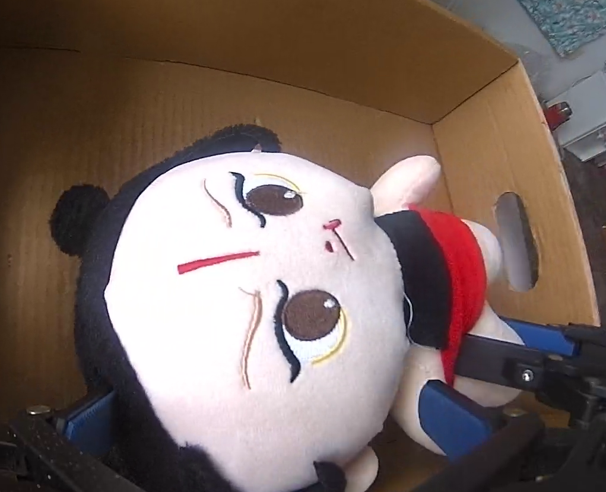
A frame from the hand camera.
the open cardboard box located at 214,2 distance from viewpoint (cm):
24.0
pixel 482,136 distance to camera (cm):
34.2
closest to lens, pixel 186,13 or pixel 584,3:
pixel 186,13
pixel 465,194 range from camera (cm):
35.4
